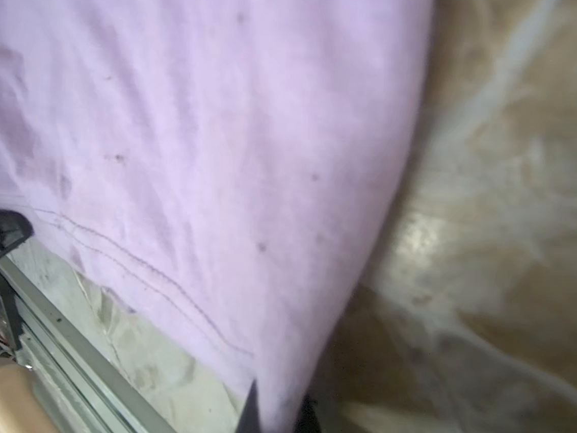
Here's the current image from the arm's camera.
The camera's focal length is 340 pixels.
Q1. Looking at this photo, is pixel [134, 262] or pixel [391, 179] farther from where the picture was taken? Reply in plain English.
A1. That's pixel [134, 262].

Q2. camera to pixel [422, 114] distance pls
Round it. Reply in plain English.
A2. Close to 2 inches.

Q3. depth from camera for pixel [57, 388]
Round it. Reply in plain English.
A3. Roughly 12 inches from the viewpoint.

